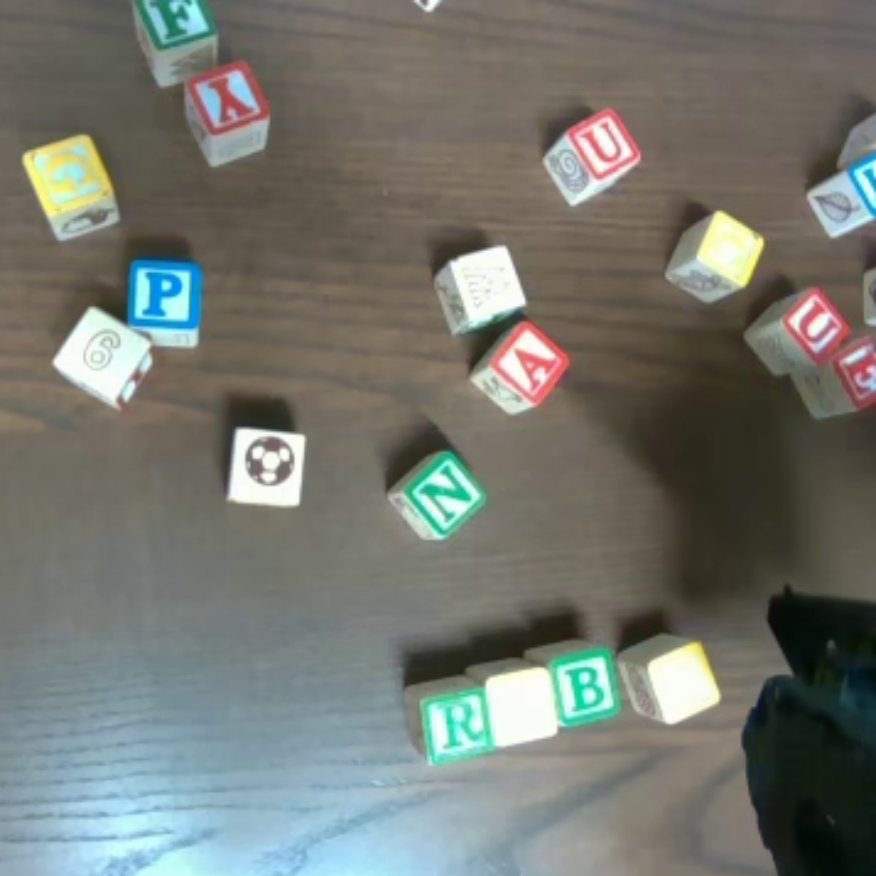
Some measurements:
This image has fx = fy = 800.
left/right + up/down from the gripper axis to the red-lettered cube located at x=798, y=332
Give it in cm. To line the gripper up with the red-lettered cube located at x=798, y=332 in its own frame, it should move 22.3 cm to the right and 5.3 cm down.
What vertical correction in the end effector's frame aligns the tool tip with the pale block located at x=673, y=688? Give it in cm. The gripper's vertical error to the pale block located at x=673, y=688, expressed in its own frame, is 18.6 cm down.
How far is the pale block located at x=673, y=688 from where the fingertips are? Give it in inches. Straight-line range from the fingertips to the pale block located at x=673, y=688: 12.3 in.
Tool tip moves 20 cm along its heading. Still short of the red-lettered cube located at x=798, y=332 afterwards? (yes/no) Yes
